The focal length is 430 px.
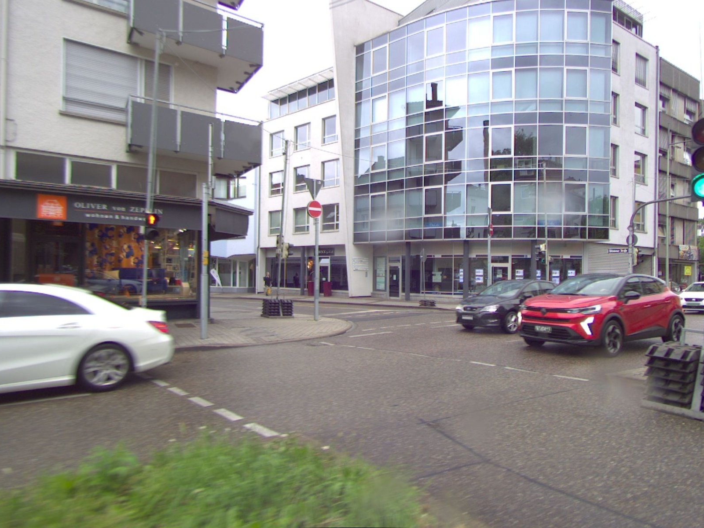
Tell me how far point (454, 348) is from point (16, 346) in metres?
7.02

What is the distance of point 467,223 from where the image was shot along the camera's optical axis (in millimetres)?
24355

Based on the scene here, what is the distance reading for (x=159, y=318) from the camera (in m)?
6.17

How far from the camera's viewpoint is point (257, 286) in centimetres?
3546

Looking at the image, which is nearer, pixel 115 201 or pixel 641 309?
pixel 641 309

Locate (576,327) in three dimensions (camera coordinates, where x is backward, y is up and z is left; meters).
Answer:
(-8.12, -1.15, -4.24)

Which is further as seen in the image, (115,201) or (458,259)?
(458,259)

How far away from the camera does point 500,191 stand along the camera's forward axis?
27598 millimetres

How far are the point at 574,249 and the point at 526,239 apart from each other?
281 centimetres

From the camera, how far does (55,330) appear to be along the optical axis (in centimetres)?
534

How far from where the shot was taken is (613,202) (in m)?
26.3

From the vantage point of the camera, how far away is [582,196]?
2356cm

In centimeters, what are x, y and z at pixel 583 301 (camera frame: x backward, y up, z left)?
(-826, -69, -445)

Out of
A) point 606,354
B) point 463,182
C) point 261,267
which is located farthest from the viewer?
point 261,267

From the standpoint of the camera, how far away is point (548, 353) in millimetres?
8110

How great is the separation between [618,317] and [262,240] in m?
29.7

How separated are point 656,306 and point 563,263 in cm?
2312

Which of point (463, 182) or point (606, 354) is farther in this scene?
point (463, 182)

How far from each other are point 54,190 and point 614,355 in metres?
11.5

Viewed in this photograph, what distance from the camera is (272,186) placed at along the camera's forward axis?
3471 cm

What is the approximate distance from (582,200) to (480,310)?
50.4ft

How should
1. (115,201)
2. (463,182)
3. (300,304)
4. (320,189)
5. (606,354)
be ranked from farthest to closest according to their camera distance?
(320,189), (463,182), (300,304), (115,201), (606,354)

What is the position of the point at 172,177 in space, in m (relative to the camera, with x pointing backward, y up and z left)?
(-12.60, 2.40, 5.19)
